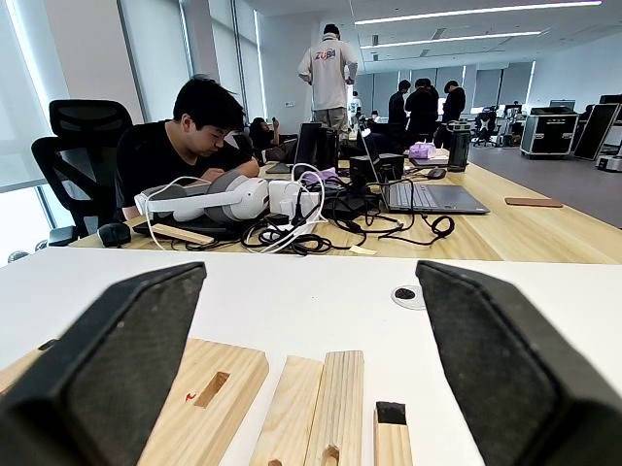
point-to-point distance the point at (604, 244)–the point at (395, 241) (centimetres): 38
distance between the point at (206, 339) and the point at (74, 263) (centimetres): 39
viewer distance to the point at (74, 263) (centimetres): 55
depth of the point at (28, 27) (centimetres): 123
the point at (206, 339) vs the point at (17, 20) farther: point at (17, 20)
